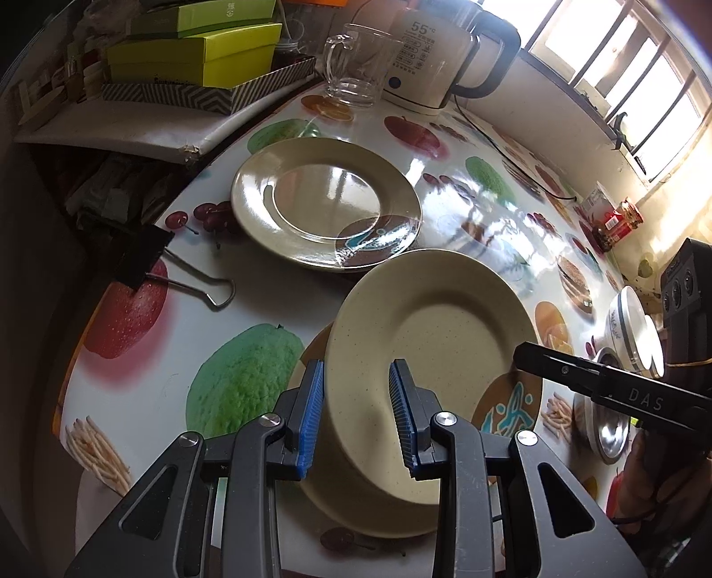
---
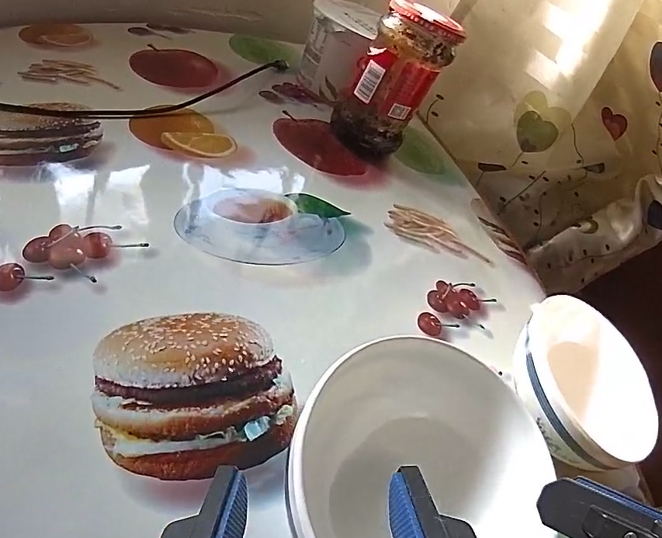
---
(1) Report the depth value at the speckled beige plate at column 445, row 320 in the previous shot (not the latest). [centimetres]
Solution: Along the camera's viewing axis, the speckled beige plate at column 445, row 320 in the previous shot (not the latest) is 15.7cm out.
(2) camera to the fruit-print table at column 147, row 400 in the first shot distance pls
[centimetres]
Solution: The fruit-print table at column 147, row 400 in the first shot has a depth from the camera of 11.5cm.
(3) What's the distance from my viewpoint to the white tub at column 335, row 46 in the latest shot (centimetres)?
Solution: The white tub at column 335, row 46 in the latest shot appears at a camera distance of 39.7cm.
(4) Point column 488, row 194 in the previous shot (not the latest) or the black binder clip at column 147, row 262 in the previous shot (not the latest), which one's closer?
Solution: Between the black binder clip at column 147, row 262 in the previous shot (not the latest) and point column 488, row 194 in the previous shot (not the latest), the lens is nearest to the black binder clip at column 147, row 262 in the previous shot (not the latest).
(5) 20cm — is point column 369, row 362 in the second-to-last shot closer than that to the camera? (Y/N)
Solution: Y.
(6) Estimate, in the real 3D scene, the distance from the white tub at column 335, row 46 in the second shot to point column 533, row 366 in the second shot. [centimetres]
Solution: As the crow flies, the white tub at column 335, row 46 in the second shot to point column 533, row 366 in the second shot is 31.7cm.
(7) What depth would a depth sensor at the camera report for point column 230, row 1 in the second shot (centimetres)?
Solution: In camera coordinates, point column 230, row 1 in the second shot has a depth of 48.2cm.
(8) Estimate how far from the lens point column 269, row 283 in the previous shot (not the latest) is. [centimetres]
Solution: Point column 269, row 283 in the previous shot (not the latest) has a depth from the camera of 17.0cm.
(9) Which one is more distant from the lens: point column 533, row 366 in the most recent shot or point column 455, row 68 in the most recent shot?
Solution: Depth comparison of point column 533, row 366 in the most recent shot and point column 455, row 68 in the most recent shot: the farther is point column 455, row 68 in the most recent shot.
